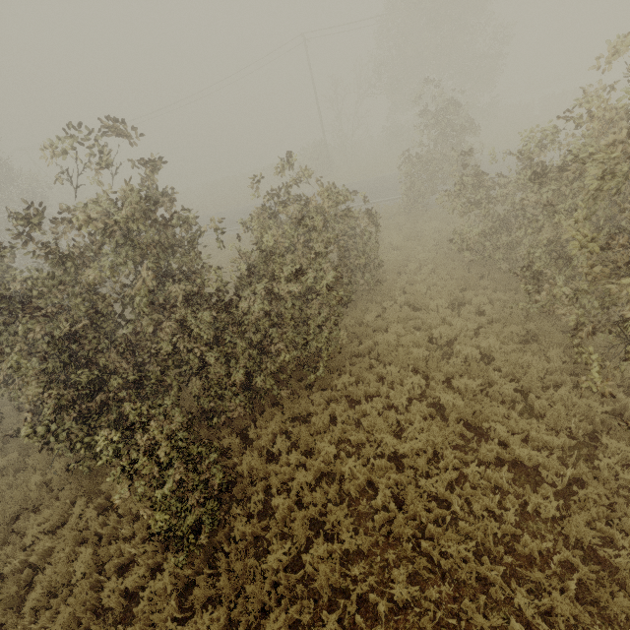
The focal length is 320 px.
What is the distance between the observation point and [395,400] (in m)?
8.36

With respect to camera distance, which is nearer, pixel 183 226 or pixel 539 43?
pixel 183 226

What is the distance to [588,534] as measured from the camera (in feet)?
16.5

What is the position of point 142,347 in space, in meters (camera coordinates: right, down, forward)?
(-4.85, 0.93, 8.85)

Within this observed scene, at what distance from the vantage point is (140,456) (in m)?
5.48

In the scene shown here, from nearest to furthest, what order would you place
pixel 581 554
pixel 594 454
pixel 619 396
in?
pixel 581 554
pixel 594 454
pixel 619 396

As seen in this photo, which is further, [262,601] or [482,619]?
[262,601]

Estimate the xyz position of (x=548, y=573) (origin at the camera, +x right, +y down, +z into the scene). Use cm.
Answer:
(362, 401, 488)

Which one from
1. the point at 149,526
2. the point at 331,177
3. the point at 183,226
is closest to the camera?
the point at 149,526

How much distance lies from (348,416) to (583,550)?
4922 millimetres

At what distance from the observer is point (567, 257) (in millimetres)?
7777

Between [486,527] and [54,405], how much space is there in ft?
28.0

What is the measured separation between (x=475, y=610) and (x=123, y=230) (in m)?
10.0

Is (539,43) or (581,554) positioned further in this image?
(539,43)

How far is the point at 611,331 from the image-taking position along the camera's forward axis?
5.97m

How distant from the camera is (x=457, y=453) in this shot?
666cm

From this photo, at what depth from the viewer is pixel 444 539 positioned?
5598 millimetres

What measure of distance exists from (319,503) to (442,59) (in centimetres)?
3250

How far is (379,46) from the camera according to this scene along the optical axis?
94.1 feet

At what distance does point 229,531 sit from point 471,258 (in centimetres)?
1104

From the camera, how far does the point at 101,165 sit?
700cm
